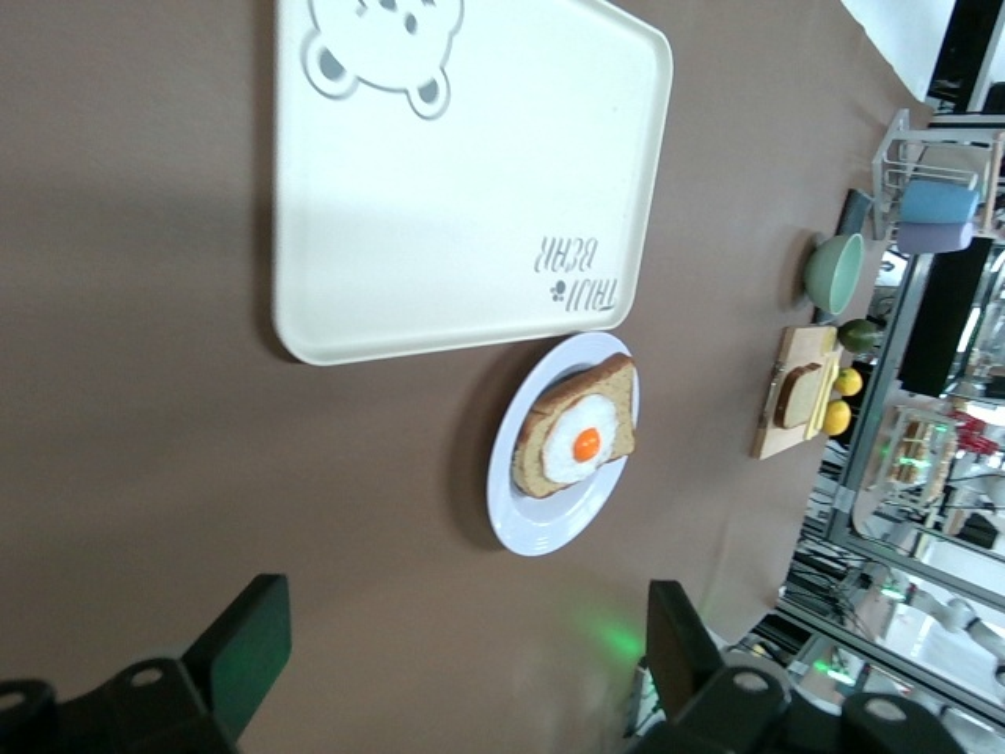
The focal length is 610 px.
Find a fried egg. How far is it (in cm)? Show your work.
Location: (577, 448)
Edge pixels: (559, 483), (605, 397)
Size in pixels = √((605 − 559)² + (483 − 397)²) = 98 px
Actual size ≈ 9.1 cm
Distance from the camera = focal length × actual size / size in pixels = 610 × 9.1 / 98 = 56.6 cm
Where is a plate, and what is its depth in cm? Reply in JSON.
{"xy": [528, 525], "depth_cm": 56.5}
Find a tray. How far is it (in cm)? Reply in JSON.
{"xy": [468, 145], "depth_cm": 42.0}
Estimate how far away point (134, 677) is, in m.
0.10
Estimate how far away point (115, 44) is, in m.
0.27
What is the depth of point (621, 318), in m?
0.61
